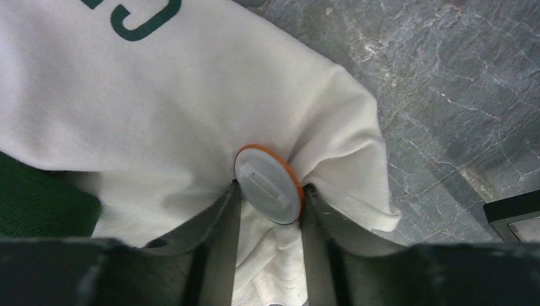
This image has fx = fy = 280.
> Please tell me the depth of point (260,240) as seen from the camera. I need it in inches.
In this image, the depth of point (260,240) is roughly 5.7 inches.
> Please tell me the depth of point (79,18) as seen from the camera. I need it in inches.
In this image, the depth of point (79,18) is roughly 3.9 inches.
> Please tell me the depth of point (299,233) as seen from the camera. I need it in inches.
In this image, the depth of point (299,233) is roughly 5.4 inches.
